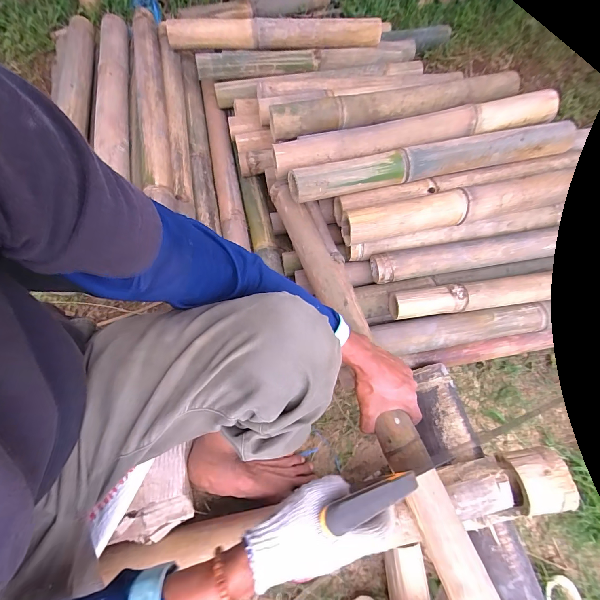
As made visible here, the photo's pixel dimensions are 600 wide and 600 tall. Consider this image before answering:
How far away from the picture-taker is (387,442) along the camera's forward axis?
1.553 feet

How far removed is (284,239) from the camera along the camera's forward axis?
0.830 meters

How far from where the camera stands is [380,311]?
66.5 centimetres

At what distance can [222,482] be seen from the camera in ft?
1.783

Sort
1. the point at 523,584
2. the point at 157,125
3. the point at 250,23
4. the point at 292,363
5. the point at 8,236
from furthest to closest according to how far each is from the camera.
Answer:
1. the point at 250,23
2. the point at 157,125
3. the point at 523,584
4. the point at 292,363
5. the point at 8,236

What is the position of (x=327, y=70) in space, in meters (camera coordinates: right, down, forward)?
(0.077, -0.642, 0.891)

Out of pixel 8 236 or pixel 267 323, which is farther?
pixel 267 323

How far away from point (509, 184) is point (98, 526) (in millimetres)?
921

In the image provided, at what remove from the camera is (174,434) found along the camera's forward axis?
36.2 cm

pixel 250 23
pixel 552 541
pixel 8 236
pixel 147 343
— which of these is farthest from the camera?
pixel 250 23

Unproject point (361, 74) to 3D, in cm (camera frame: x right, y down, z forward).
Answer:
(17.0, -62.5, 88.5)

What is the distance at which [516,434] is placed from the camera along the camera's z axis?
664 mm

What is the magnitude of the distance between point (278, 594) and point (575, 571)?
525mm

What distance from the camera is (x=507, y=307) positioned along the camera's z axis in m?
0.650

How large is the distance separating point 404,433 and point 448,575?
0.169 metres

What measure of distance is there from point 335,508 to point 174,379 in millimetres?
205

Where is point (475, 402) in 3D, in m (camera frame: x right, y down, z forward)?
(0.387, 0.225, 0.702)

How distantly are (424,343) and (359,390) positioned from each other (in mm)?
222

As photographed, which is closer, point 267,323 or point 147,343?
point 267,323

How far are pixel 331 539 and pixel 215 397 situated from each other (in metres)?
0.185

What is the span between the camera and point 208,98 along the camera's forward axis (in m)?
0.925

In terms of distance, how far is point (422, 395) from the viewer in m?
0.616

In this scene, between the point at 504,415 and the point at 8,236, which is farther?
the point at 504,415
